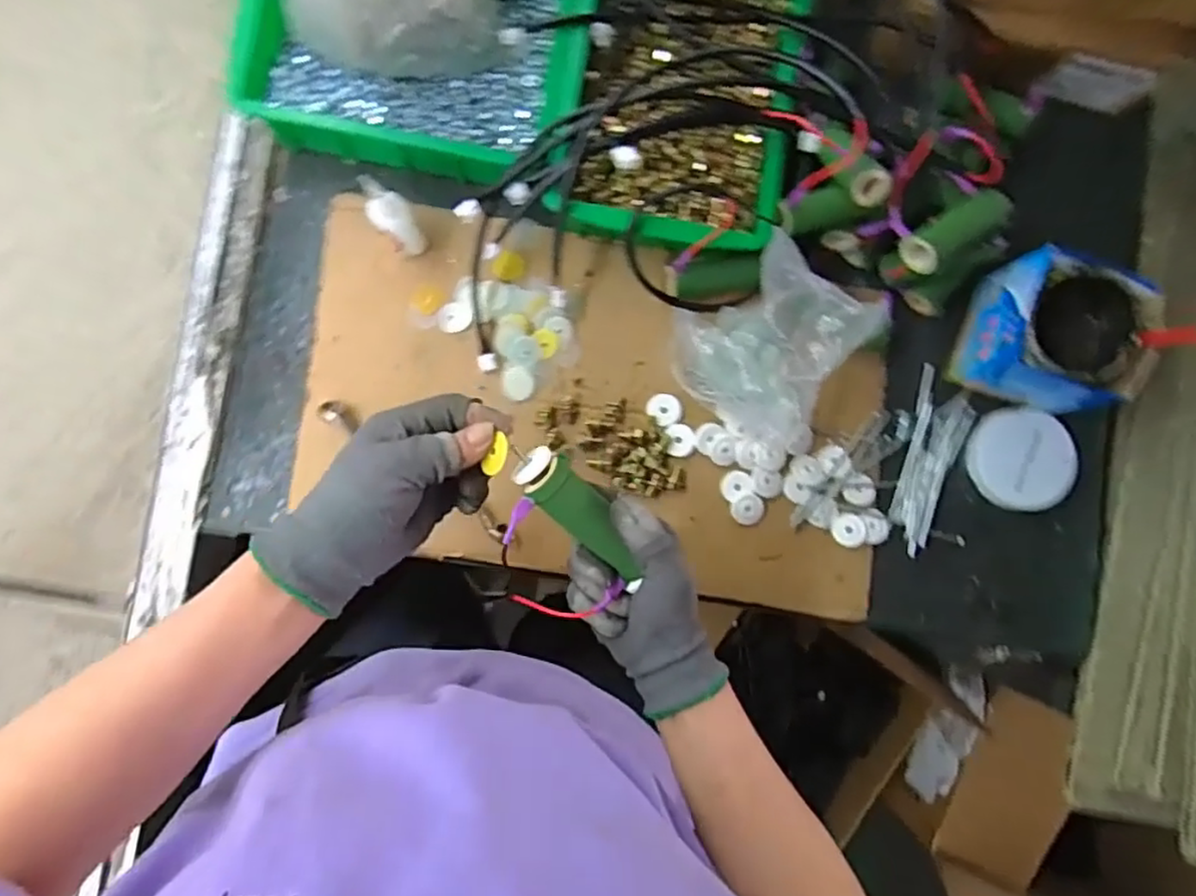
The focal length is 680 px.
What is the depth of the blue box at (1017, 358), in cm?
55.9
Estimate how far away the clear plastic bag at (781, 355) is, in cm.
54.7
